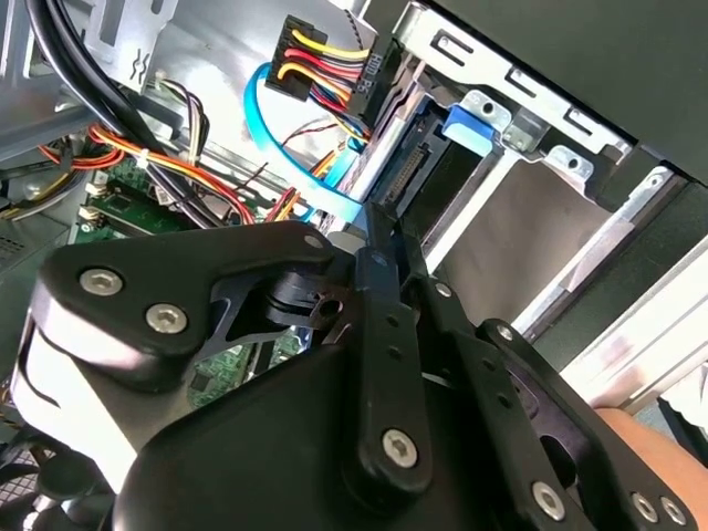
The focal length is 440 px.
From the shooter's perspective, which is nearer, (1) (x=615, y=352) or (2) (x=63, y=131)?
(2) (x=63, y=131)

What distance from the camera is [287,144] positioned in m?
0.310

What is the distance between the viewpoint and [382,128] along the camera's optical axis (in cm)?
16.8

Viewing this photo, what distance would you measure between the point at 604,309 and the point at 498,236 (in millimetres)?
112

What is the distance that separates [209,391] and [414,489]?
0.385m

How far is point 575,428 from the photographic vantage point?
3.72 inches

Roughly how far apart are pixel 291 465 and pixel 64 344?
40 millimetres

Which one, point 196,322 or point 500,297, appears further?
point 500,297

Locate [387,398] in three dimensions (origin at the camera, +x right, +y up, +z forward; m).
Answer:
(0.006, -0.022, 0.072)

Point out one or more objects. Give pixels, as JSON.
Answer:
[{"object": "blue cable", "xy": [289, 166]}]

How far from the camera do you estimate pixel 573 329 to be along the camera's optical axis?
16.2 cm

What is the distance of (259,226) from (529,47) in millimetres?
87

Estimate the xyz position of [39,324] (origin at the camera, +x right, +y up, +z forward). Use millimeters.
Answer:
(-50, -10, 70)

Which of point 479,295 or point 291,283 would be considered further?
point 479,295

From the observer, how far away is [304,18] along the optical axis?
26.7cm

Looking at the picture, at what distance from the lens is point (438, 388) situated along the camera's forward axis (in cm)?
9.2

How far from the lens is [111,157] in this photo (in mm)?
271

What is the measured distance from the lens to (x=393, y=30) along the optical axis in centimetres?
12.1
